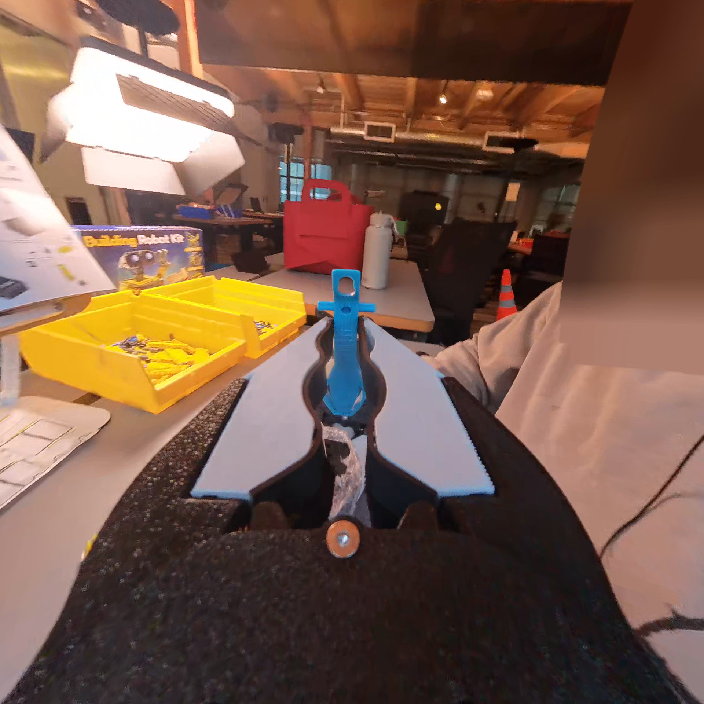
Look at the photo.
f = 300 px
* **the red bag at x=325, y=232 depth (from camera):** 1091 mm.
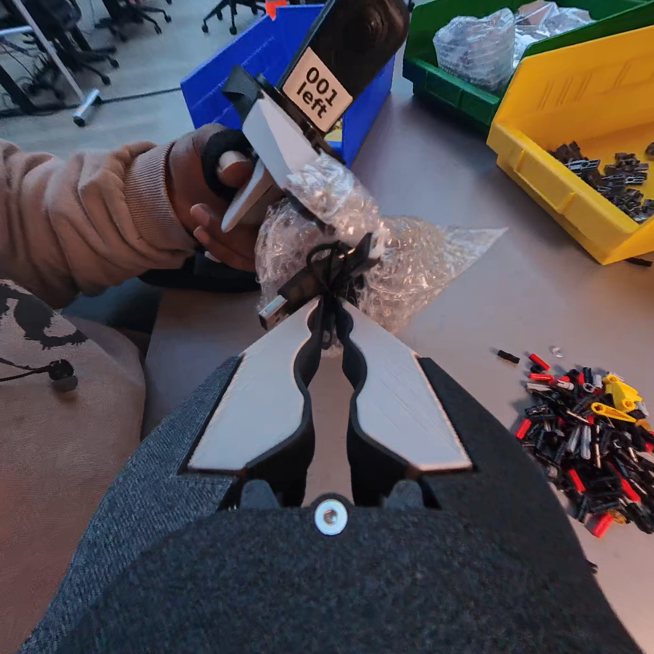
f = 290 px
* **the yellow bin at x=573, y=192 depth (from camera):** 260 mm.
